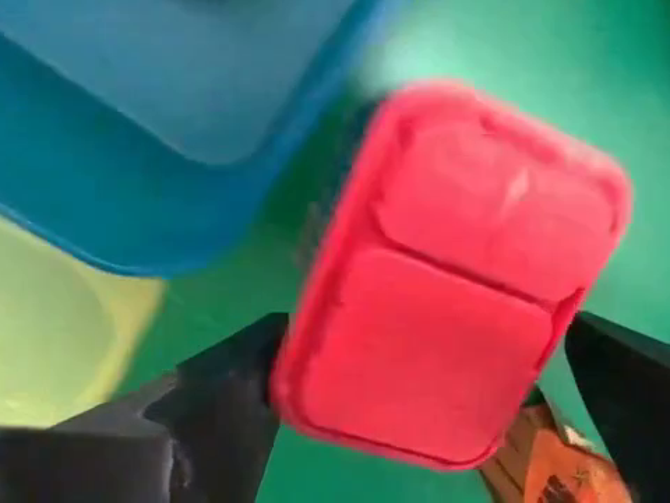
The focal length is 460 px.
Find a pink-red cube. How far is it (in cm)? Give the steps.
Position in the image: (448, 273)
Endpoints: (365, 451), (525, 116)
Span in the image = √((525 - 365)² + (451 - 116)²) = 371 px
Physical span ≈ 6.1 cm
Distance from the camera = focal length × physical span / span in the image = 460 × 6.1 / 371 = 7.6 cm
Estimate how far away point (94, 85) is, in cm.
12.5
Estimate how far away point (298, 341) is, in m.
0.073
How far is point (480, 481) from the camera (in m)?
0.192
